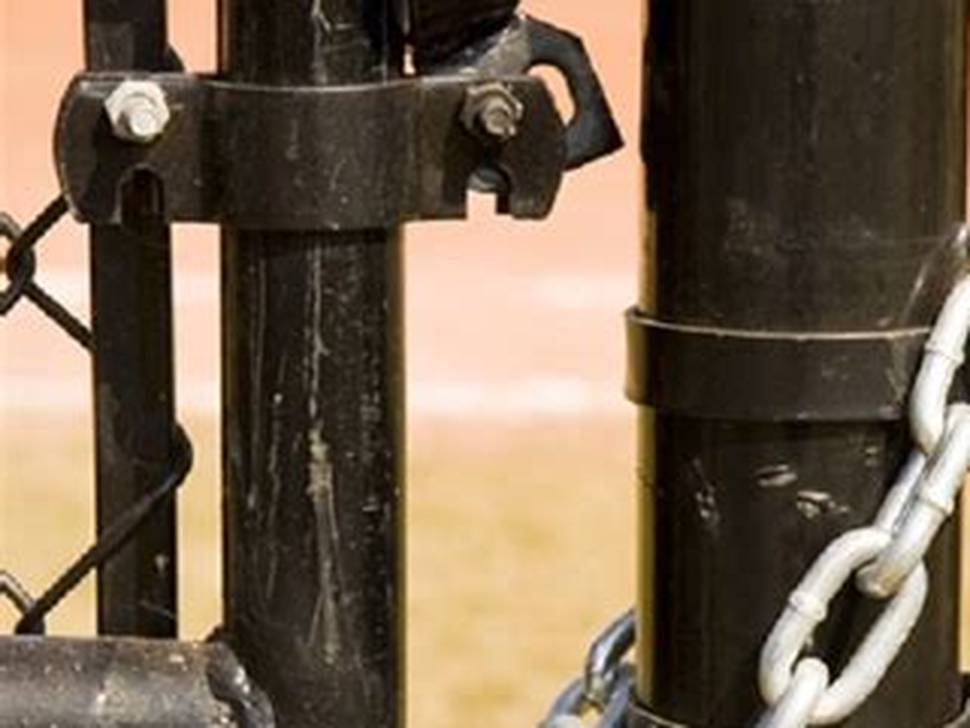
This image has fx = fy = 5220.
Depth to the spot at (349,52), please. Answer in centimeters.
Around 113.1cm.
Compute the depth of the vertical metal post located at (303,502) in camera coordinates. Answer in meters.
Around 1.153m.
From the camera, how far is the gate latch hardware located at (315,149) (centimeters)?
Around 112.7cm.
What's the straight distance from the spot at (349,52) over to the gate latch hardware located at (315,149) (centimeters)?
Around 2.2cm.
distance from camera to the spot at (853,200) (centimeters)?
Around 112.4cm.
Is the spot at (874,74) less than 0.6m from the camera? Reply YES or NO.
NO.
